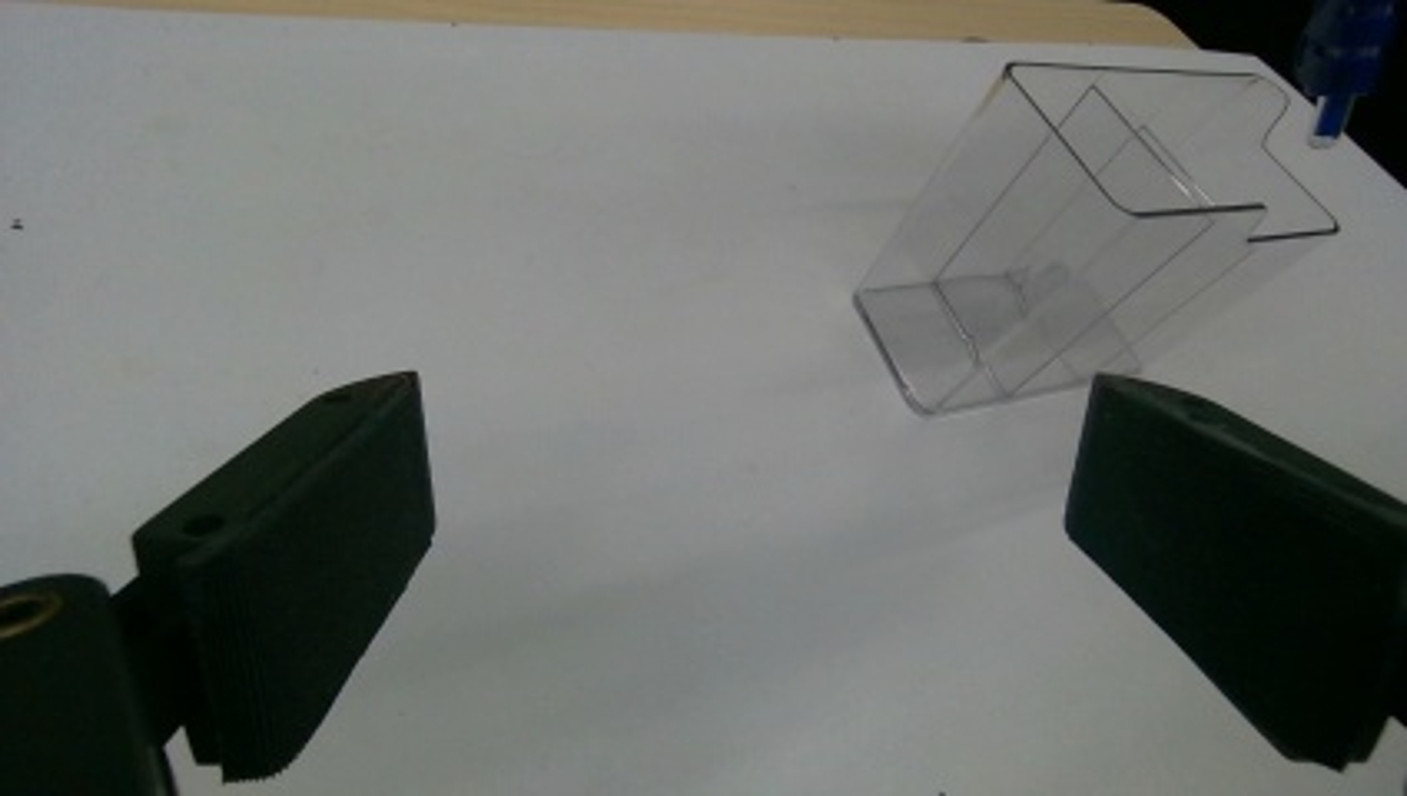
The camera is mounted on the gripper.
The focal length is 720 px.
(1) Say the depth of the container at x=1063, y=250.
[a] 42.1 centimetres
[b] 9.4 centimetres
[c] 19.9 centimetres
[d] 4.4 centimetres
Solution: c
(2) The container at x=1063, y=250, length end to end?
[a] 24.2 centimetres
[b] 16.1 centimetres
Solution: b
